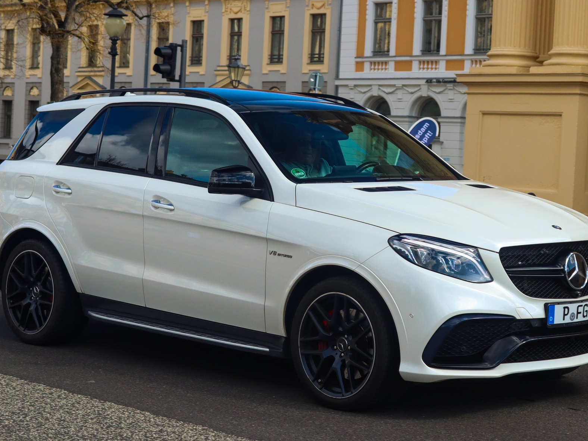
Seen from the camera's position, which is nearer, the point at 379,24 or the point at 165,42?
the point at 379,24

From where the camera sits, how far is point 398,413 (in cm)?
607

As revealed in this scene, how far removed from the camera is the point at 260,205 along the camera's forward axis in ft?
21.1

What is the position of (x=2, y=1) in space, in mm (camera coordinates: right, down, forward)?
(-15388, -11567, 57394)

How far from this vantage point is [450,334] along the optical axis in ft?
18.6

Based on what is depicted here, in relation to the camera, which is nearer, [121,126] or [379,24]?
[121,126]

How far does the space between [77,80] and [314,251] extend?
171ft

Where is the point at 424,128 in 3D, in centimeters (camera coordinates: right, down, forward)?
(218, -155, 1828)

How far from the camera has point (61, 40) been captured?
34.7 metres

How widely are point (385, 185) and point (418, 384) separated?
1314 mm

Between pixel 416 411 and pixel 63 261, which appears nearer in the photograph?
pixel 416 411

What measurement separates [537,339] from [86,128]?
11.9 ft

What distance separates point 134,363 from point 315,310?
1.84 metres

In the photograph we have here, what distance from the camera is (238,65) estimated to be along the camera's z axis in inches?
1305

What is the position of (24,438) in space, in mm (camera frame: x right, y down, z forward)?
(-1320, 1068, 5375)

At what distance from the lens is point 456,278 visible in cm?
568

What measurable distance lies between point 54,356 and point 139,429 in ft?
6.97

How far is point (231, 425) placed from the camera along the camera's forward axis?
5736 millimetres

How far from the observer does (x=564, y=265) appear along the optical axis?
5.96 meters

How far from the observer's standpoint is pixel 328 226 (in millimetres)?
6062

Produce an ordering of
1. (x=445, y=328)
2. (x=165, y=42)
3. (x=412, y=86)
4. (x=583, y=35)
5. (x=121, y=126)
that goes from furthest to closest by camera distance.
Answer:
(x=165, y=42), (x=412, y=86), (x=583, y=35), (x=121, y=126), (x=445, y=328)

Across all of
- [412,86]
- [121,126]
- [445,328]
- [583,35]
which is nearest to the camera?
[445,328]

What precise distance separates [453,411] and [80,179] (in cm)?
305
